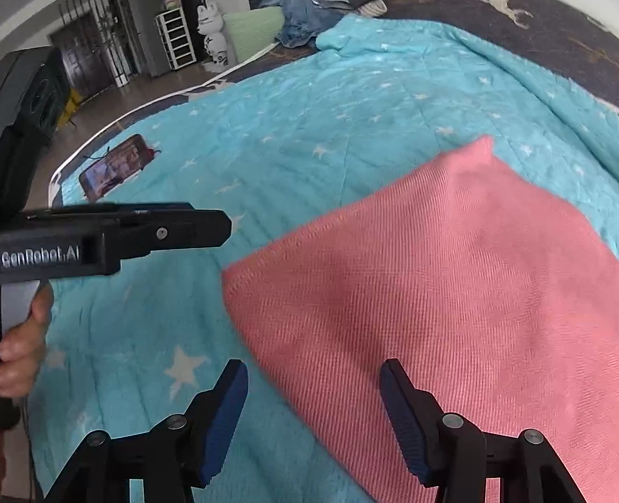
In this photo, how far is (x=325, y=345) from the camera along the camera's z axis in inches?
4.88

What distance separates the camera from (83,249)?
75 millimetres

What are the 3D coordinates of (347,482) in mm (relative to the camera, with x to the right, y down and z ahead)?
(15, 90, 87)

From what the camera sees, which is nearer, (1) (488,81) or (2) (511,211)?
(2) (511,211)

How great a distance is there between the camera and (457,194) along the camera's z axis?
0.525 ft

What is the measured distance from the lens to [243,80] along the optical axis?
77.5 centimetres

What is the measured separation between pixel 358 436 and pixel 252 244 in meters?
0.132

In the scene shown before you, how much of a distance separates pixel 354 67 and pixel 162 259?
0.663 meters

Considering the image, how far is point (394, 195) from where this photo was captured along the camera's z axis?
15.9 centimetres

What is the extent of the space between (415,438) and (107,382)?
0.165 m

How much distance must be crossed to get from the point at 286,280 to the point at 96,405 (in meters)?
0.136

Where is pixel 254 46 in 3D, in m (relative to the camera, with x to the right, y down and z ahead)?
(-0.208, -0.791, 0.894)

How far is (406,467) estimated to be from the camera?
0.086 meters

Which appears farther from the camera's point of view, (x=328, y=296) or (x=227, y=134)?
(x=227, y=134)

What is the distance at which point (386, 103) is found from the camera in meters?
0.394

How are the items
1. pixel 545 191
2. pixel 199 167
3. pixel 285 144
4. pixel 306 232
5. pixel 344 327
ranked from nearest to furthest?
pixel 344 327 < pixel 306 232 < pixel 545 191 < pixel 285 144 < pixel 199 167

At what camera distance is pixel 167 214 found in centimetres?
11.9

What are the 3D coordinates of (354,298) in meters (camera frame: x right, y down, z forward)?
(0.021, 0.021, 0.133)

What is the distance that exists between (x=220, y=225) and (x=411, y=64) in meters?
0.745

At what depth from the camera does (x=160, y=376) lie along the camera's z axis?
0.129 meters

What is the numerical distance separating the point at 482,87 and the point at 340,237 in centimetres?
66.5

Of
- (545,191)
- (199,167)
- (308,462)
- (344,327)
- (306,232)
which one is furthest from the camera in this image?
(199,167)

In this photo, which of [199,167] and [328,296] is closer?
[328,296]
